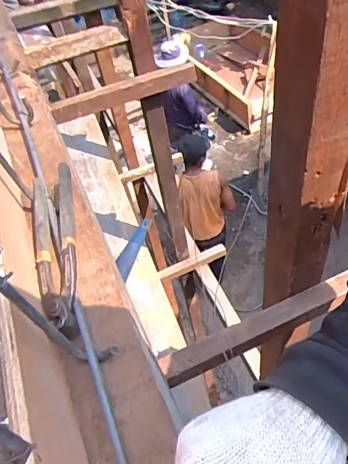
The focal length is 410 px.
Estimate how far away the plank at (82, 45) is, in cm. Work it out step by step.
Edge pixels: (28, 58), (121, 31)
True span ≈ 21.2 cm
Span in pixels = √((121 - 28)² + (58 - 31)²) = 97 px
Depth = focal length · true span / span in pixels = 410 · 21.2 / 97 = 89.6 cm
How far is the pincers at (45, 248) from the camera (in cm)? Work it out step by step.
Edge pixels: (60, 162), (66, 336)
True span ≈ 19.5 cm
Span in pixels = √((66 - 60)² + (336 - 162)²) = 174 px
Depth = focal length · true span / span in pixels = 410 · 19.5 / 174 = 45.9 cm
